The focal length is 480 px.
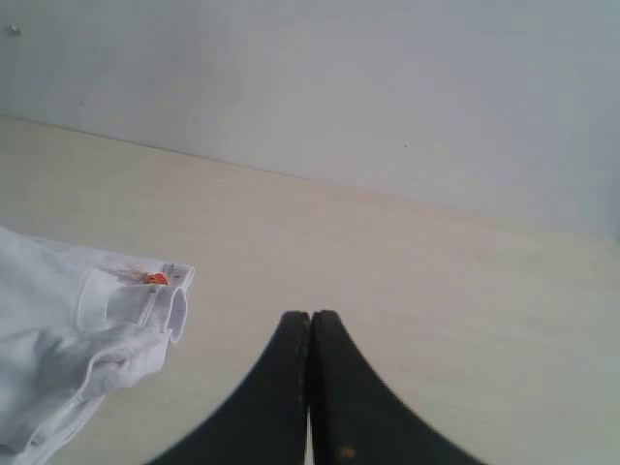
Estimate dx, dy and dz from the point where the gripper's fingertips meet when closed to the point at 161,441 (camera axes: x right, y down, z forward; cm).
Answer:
(-9.1, 10.9, 18.0)

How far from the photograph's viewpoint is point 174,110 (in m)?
0.637

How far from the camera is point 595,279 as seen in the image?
0.578 m

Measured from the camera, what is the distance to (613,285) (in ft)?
1.875

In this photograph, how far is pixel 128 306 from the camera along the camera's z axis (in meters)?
0.382

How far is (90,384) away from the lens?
31.5cm

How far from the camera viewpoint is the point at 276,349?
95mm

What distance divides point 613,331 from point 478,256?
154 mm

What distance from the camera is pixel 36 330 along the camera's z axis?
1.108 feet

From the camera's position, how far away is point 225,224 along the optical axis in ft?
1.755

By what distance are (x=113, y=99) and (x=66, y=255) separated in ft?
0.934

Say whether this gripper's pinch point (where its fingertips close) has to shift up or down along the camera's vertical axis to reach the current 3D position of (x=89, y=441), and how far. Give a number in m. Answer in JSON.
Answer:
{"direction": "down", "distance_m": 0.105}

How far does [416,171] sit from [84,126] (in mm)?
461

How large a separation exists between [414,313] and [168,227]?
0.883 feet

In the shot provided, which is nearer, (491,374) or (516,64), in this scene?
(491,374)

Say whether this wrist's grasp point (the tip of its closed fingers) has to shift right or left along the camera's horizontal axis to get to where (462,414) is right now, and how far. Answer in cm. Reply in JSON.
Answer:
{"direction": "right", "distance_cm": 11.6}

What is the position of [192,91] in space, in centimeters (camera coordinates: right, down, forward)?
(-15.1, -16.0, 61.9)

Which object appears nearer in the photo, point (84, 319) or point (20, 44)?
point (84, 319)

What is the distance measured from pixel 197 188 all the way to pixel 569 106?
467mm

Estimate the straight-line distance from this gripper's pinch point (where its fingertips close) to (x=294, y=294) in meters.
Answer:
0.332

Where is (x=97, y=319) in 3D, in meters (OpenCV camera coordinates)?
(-0.160, 0.079, 0.365)

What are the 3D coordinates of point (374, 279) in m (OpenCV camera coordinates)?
(0.068, 0.067, 0.496)

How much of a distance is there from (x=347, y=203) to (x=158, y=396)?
37.3 cm

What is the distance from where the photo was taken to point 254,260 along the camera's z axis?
1.595ft
